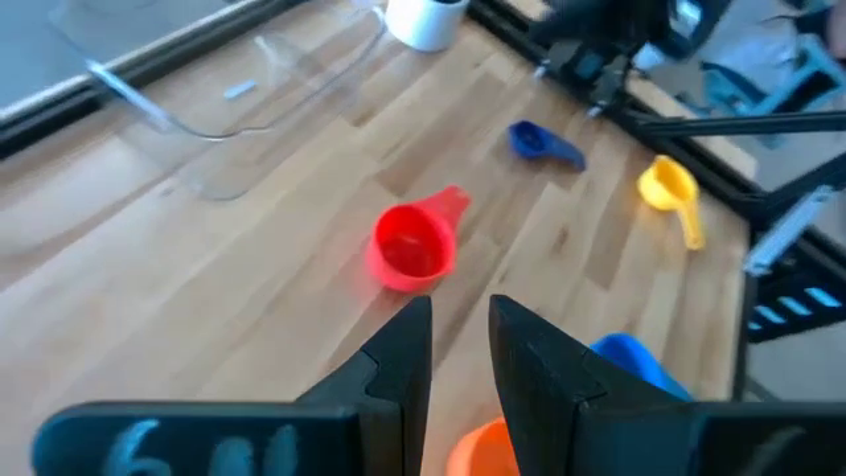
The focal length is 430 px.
Input: Say the blue cup seen at (617, 348) is blown rightward. Does it drift toward the middle or the edge of the image?
Output: The edge.
Input: Where should a robot be, right or left of the blue cup seen at (617, 348), to push it away from the side edge of the picture it's nearest?
Output: Right.
